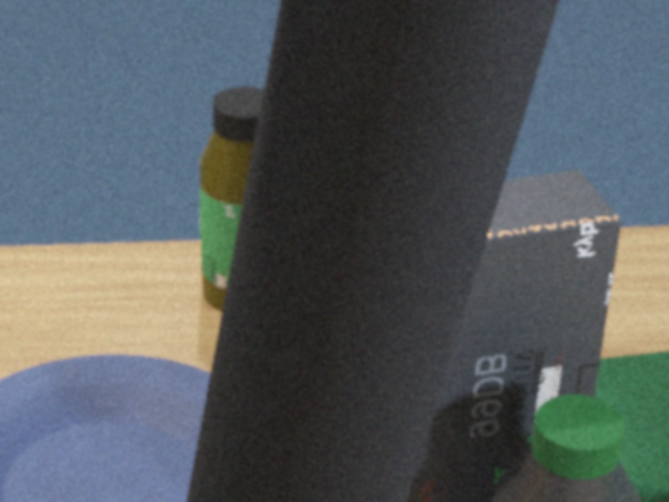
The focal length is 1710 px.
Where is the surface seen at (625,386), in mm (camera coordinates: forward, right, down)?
(756, 126, 59)

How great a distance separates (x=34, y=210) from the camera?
2.683 metres

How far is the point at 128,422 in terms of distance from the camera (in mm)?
764

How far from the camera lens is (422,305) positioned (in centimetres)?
34.4

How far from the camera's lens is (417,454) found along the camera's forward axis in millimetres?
381

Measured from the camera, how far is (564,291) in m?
0.613

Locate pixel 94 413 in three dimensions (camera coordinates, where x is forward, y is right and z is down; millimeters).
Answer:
(765, -108, 73)

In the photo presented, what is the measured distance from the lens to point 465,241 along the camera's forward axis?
1.112 feet

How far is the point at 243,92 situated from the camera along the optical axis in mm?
808

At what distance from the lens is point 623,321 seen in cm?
84.8

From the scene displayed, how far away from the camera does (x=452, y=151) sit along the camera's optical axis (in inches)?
12.61
